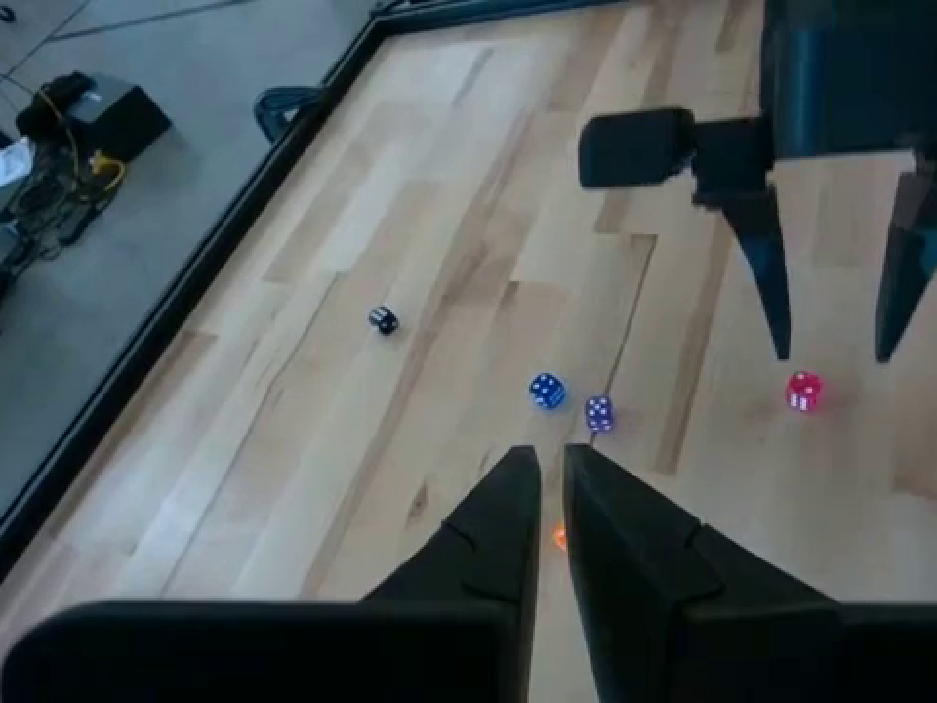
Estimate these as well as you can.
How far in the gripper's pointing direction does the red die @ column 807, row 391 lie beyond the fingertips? 173 mm
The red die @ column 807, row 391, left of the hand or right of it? right
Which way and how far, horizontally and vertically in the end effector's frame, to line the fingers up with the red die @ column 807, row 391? right 135 mm, down 59 mm
